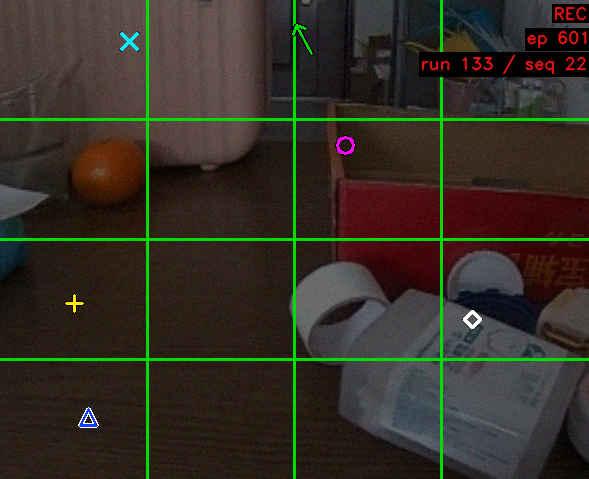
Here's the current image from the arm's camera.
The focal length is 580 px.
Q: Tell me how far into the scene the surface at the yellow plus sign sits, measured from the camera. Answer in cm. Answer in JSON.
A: {"result_cm": 33.8}
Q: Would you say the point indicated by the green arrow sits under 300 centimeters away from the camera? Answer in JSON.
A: {"result": false}
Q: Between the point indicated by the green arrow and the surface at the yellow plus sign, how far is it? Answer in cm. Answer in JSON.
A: {"result_cm": 469.1}
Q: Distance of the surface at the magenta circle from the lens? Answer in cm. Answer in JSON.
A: {"result_cm": 52.7}
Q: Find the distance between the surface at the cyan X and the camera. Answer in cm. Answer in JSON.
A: {"result_cm": 49.6}
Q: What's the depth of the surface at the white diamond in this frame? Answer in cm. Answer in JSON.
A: {"result_cm": 23.2}
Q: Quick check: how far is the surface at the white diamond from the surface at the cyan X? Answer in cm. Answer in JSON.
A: {"result_cm": 40.9}
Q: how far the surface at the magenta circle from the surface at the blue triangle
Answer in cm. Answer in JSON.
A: {"result_cm": 35.7}
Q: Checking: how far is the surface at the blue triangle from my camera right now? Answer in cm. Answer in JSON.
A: {"result_cm": 24.4}
